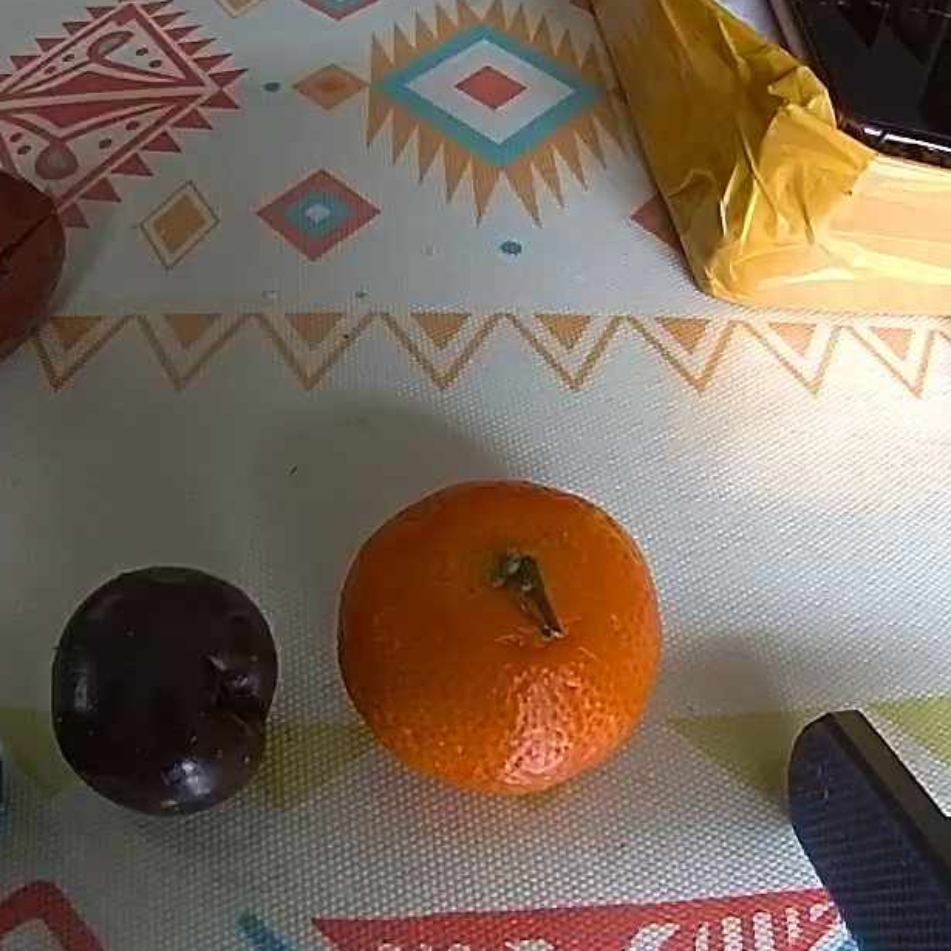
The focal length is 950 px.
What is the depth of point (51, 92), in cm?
20.2
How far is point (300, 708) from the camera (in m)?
0.118
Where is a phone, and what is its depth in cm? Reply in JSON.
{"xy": [911, 48], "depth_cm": 19.5}
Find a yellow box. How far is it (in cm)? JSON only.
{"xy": [790, 215], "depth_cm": 13.4}
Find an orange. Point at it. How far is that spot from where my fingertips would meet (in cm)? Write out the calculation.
Where the fingertips would meet: at (400, 704), depth ≈ 12.9 cm
Orange: at (498, 614), depth ≈ 9.3 cm
Forward = object depth − fingertip depth = 9.3 − 12.9 = -3.6 cm
Right of the fingertips ≈ 0.9 cm
Down from the fingertips ≈ -1.9 cm
Straight-line distance = √(forward² + right² + down²) = √((-3.6)² + 0.9² + (-1.9)²) = 4.2 cm
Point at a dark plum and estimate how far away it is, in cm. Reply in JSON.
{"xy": [163, 662], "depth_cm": 9.9}
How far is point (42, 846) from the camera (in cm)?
10.6
